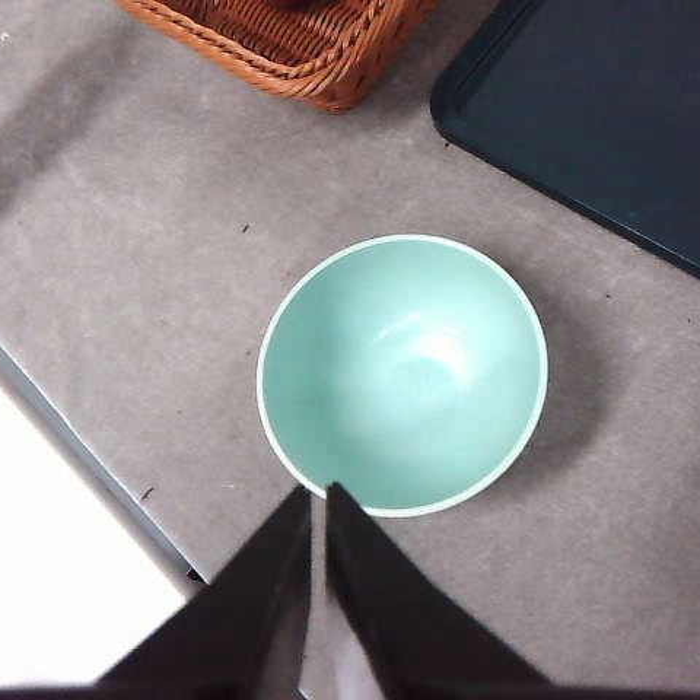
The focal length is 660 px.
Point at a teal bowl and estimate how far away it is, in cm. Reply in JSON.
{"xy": [401, 360], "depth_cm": 32.6}
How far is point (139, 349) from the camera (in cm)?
38.0
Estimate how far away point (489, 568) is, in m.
0.284
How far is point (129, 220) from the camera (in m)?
0.413
